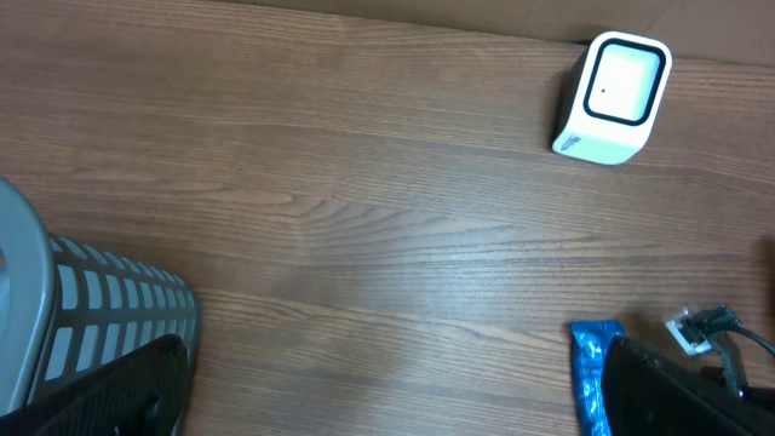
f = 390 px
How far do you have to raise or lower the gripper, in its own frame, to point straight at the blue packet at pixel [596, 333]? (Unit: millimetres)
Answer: down by 232 millimetres
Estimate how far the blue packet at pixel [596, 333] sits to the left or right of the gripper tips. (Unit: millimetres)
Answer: right by 229 millimetres
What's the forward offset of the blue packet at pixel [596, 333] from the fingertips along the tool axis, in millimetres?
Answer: 263 millimetres
